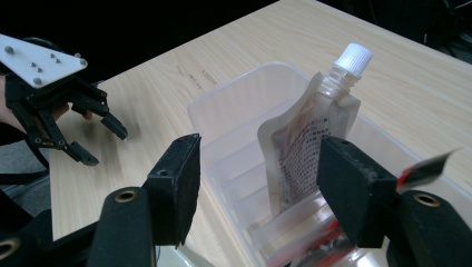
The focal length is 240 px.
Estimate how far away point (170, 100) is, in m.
0.409
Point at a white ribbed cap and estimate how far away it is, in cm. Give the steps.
Location: (354, 58)
Opposite edges: (344, 52), (365, 65)
Size in pixels = sqrt((365 - 344)^2 + (65 - 52)^2) = 25 px
Physical size ≈ 1.5 cm
Depth = focal length * physical size / size in pixels = 240 * 1.5 / 25 = 14.4 cm
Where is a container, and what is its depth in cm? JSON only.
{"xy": [228, 112], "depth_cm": 28.8}
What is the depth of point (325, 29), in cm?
46.5
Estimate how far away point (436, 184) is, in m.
0.173
